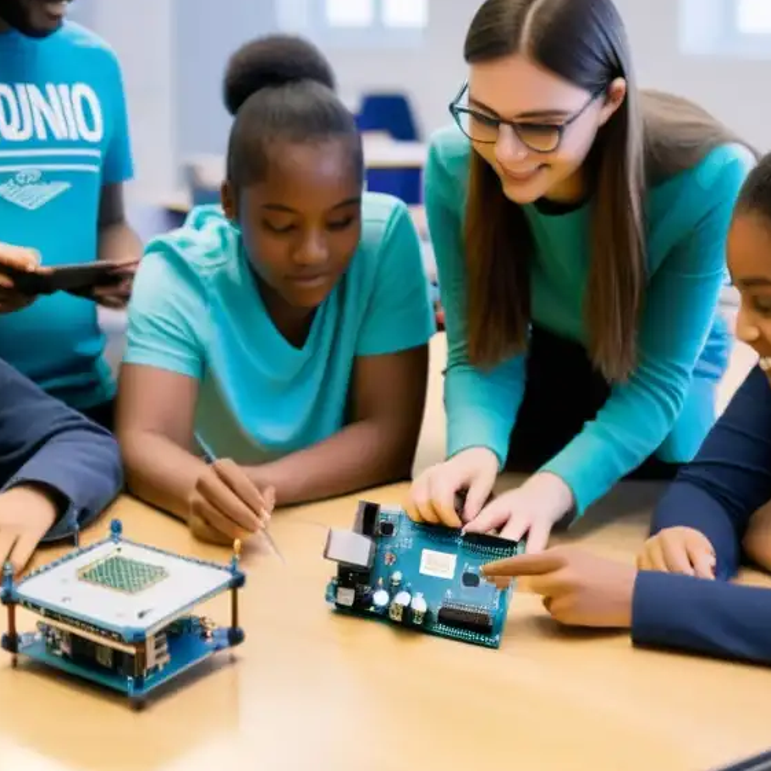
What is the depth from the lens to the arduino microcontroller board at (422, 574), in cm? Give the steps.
Edge pixels: (324, 548), (510, 596)
True size across the view ≈ 20.5 cm
Apparent size = √((510 − 324)² + (596 − 548)²) = 192 px
Focal length ≈ 1450 px
Distance = focal length × true size ÷ apparent size = 1450 × 20.5 ÷ 192 = 154.8 cm
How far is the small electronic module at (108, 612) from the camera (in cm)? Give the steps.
Edge pixels: (1, 636), (244, 635)
True size across the view ≈ 23.1 cm
Apparent size = √((244 − 1)² + (636 − 635)²) = 243 px
Distance = focal length × true size ÷ apparent size = 1450 × 23.1 ÷ 243 = 137.8 cm
